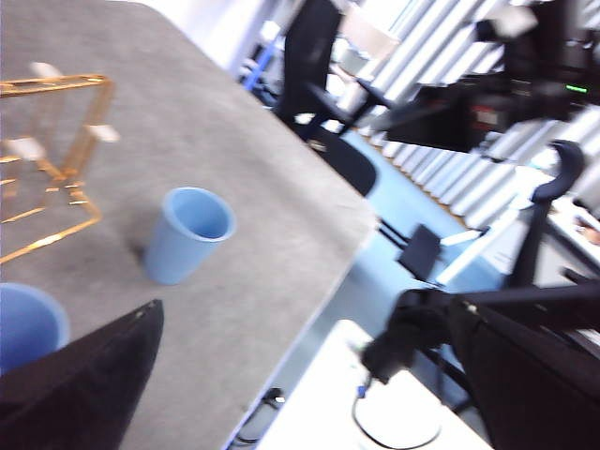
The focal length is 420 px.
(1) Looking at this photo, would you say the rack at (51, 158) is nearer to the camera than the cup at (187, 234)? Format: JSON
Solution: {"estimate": false}
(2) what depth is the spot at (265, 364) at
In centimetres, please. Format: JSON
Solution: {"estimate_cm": 54.2}
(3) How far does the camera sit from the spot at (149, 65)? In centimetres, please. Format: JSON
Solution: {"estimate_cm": 85.9}
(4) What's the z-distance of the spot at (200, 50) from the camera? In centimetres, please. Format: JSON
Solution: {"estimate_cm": 104.0}
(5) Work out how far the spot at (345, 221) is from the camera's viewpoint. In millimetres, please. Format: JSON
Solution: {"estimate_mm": 901}
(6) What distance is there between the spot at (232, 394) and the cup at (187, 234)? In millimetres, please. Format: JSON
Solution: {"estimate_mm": 189}
